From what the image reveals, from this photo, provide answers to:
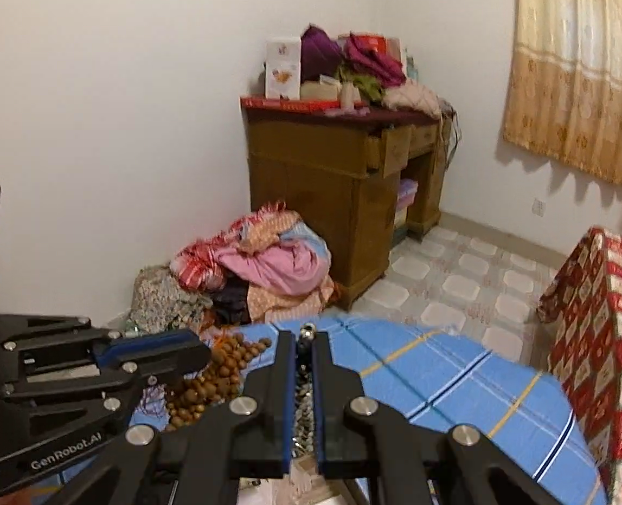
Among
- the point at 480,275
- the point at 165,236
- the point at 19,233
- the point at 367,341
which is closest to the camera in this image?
the point at 367,341

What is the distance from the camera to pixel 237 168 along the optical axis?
1385mm

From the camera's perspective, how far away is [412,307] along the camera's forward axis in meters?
1.431

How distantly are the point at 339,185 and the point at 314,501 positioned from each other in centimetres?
106.4

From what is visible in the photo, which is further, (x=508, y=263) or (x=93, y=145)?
(x=508, y=263)

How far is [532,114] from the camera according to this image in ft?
4.816

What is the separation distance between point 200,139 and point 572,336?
1.451 metres

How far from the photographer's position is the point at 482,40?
148.8 centimetres

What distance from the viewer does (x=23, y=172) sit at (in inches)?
26.85

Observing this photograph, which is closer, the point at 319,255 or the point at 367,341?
the point at 367,341

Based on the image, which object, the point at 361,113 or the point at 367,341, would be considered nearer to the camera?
the point at 367,341

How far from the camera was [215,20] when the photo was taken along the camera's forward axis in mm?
995

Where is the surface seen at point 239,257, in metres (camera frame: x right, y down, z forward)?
(-0.259, 0.017, 1.197)

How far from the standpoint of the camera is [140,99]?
919 mm

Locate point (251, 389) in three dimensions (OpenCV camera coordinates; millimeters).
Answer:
(-17, 39, 89)

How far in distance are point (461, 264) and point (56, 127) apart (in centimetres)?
197.3

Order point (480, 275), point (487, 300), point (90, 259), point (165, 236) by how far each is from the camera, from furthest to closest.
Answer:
1. point (480, 275)
2. point (487, 300)
3. point (165, 236)
4. point (90, 259)

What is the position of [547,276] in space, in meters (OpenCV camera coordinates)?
(1.459, 0.141, 1.663)

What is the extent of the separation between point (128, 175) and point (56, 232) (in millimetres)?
321

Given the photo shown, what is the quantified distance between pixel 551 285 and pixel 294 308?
1.094m

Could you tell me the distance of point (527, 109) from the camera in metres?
1.475

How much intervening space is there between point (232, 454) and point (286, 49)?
1338 mm

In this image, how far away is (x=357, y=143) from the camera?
1076mm
